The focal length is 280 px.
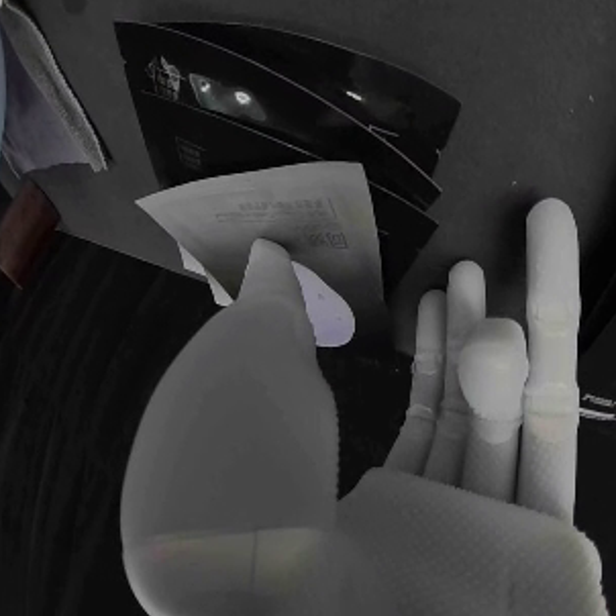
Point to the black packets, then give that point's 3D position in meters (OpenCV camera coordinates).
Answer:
[298, 96], at (-0.005, -0.057, 0.086)

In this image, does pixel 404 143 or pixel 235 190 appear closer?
pixel 404 143

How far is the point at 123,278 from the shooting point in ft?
2.607

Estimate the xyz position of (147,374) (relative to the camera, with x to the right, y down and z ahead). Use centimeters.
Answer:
(-39.5, 11.9, 62.2)

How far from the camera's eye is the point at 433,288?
141 mm

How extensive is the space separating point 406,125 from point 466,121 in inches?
0.77

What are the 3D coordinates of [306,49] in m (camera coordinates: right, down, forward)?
(-0.003, -0.066, 0.076)

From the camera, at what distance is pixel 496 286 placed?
4.50 inches

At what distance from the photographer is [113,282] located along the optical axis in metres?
0.799

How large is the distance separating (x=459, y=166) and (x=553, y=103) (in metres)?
0.037

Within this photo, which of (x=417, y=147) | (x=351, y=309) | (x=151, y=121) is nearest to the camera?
(x=417, y=147)

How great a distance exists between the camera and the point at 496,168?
0.254 feet

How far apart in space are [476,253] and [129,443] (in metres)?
0.720

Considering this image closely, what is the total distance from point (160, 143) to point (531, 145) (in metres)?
0.159

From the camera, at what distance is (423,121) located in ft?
0.249

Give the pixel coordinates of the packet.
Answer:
(274, 215)

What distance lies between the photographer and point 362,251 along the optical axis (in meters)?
0.121

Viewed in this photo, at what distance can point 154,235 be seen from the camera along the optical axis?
0.772ft
